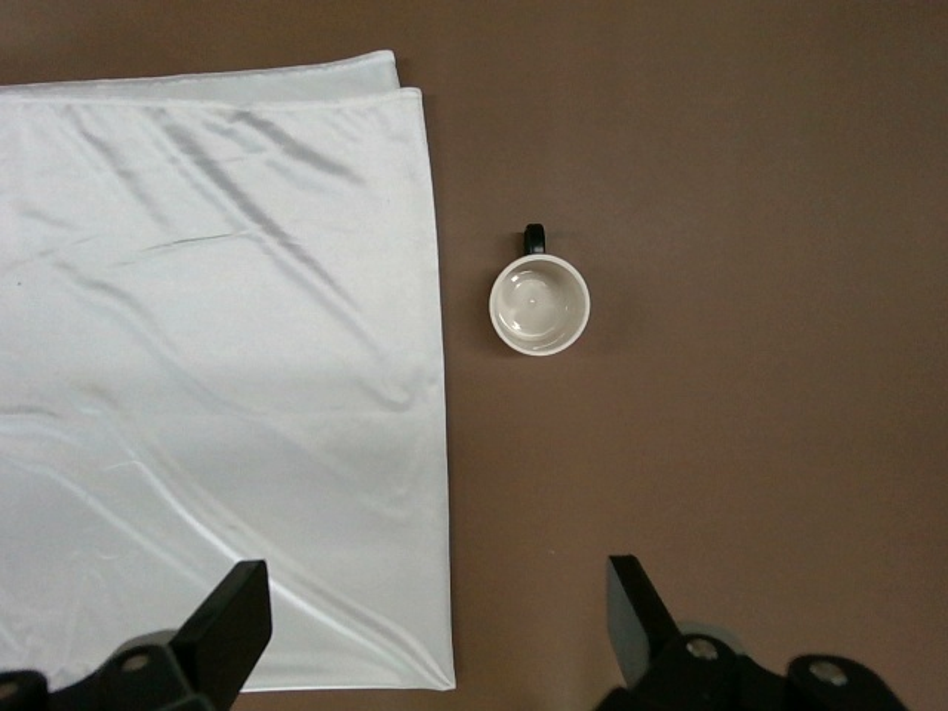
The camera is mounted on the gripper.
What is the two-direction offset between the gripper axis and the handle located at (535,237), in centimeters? Move the gripper 7.2 centimeters to the right and 13.1 centimeters up.
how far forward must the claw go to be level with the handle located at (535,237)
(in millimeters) 422 millimeters forward.
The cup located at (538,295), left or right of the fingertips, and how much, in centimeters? 7.7 centimeters to the right, more or less.
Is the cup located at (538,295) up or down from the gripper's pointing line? In the tool frame, the vertical direction toward the cup located at (538,295) is up.
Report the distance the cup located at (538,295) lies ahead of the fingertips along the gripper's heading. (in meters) 0.434 meters in the pointing direction.
